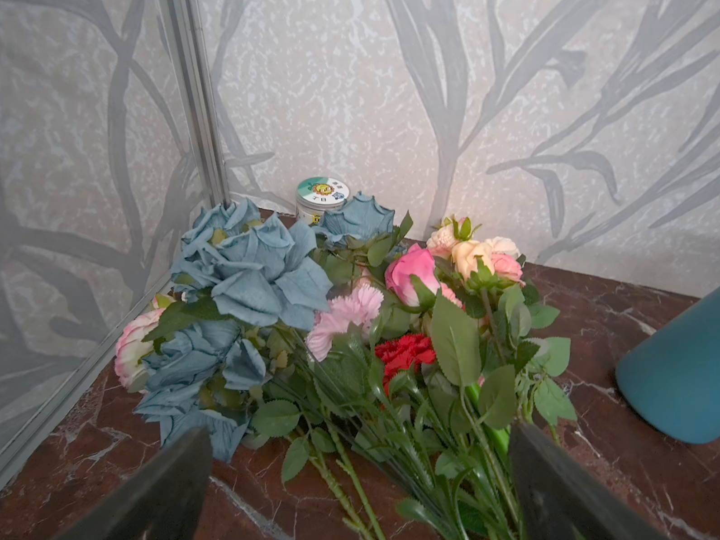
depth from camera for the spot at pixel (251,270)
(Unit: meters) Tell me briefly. Close to 0.180 metres.
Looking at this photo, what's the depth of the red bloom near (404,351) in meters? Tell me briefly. 0.253 metres from the camera.
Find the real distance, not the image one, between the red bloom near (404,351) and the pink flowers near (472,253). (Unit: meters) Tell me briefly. Close to 0.152 metres.
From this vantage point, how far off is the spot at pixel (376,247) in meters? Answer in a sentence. It's roughly 0.301 metres from the lens.
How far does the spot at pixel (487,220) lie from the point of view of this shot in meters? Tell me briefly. Close to 0.526 metres.
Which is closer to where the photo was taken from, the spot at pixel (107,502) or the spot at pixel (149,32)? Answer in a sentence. The spot at pixel (107,502) is closer to the camera.
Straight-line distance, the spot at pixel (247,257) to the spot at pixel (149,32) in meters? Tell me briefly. Around 0.380 metres.
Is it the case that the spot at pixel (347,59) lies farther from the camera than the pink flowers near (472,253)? Yes.
